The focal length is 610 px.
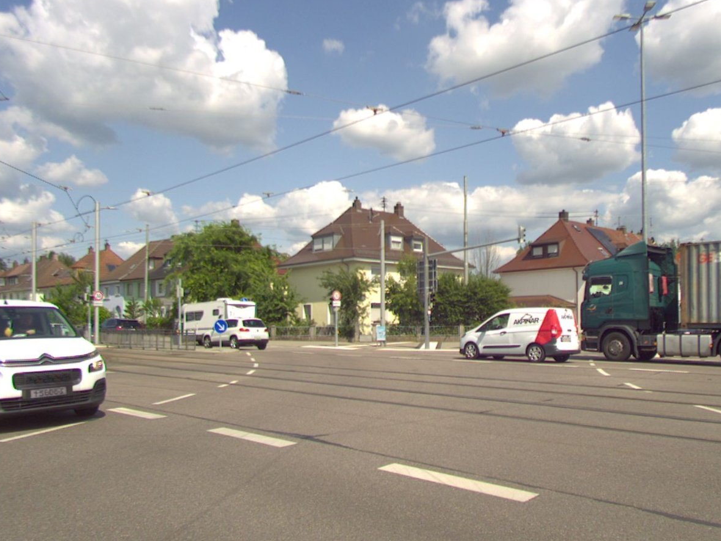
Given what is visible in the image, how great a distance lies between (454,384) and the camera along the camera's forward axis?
1358 cm

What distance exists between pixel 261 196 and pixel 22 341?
1087 centimetres

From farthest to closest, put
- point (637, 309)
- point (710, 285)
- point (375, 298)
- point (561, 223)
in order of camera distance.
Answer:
point (561, 223)
point (375, 298)
point (637, 309)
point (710, 285)

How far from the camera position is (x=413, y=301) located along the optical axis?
4300 centimetres

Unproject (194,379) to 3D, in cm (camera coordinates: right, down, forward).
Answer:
(-429, 277, 1621)

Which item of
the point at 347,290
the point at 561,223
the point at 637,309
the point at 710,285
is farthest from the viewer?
the point at 561,223

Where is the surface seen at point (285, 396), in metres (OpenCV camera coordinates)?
(-1.44, 2.39, 11.94)

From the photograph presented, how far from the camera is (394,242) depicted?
5094 cm

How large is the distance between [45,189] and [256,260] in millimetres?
36379

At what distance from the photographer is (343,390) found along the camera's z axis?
1298 cm

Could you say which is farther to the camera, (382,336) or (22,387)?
(382,336)

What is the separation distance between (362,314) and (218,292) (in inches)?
507

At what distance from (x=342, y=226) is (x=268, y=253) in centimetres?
871

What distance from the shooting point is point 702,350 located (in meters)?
17.4

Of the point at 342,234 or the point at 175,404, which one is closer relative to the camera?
the point at 175,404

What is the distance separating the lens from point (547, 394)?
38.3 feet

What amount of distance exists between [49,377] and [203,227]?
44449 millimetres

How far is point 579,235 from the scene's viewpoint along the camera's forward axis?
57.4 meters

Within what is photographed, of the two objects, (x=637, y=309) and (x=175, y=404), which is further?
(x=637, y=309)

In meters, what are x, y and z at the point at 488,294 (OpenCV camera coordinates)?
(9.25, 1.62, 43.23)

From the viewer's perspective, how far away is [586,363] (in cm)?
1850

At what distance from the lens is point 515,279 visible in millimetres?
57338

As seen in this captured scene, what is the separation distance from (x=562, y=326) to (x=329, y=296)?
28.1 metres
